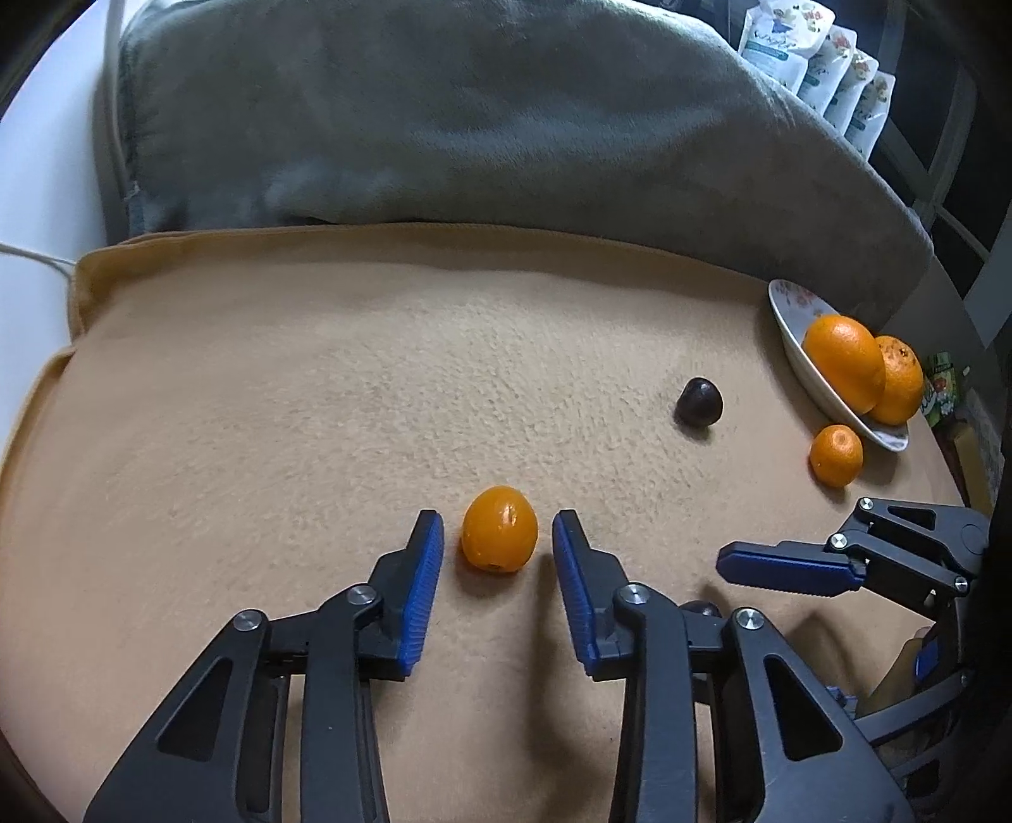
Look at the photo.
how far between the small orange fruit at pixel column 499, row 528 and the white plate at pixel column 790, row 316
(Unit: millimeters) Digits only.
309

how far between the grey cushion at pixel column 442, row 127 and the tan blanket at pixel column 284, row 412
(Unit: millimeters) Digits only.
162

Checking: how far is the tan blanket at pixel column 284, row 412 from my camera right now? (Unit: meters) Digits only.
0.14

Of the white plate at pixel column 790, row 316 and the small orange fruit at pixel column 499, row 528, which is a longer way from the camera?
white plate

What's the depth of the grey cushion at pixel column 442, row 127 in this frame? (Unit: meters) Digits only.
0.16

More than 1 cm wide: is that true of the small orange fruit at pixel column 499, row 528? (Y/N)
Y.

